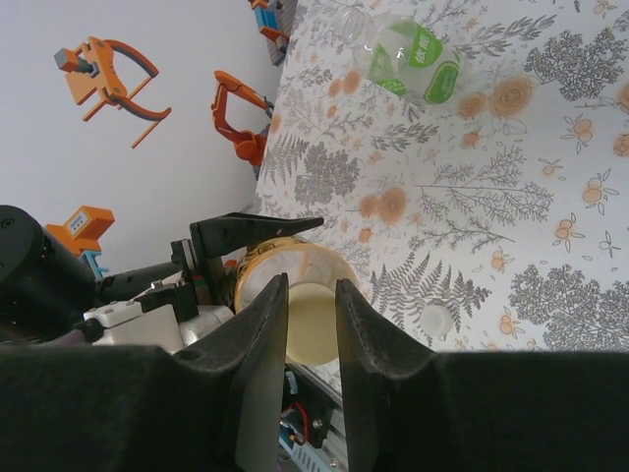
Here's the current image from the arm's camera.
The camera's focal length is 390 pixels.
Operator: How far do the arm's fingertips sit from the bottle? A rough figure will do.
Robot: About 12 inches straight-line.
